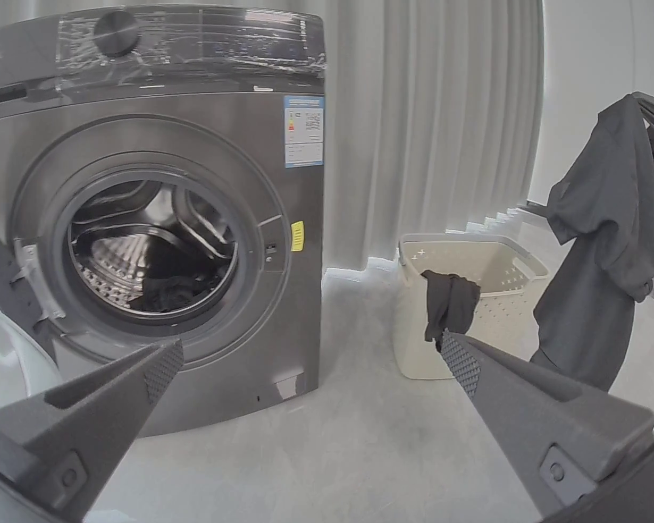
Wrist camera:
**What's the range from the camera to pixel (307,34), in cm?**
31.0

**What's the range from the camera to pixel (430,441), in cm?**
60.9

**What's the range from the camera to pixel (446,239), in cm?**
80.6

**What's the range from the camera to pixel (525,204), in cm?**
204.5

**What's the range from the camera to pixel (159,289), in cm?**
55.6

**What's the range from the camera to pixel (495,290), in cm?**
82.6

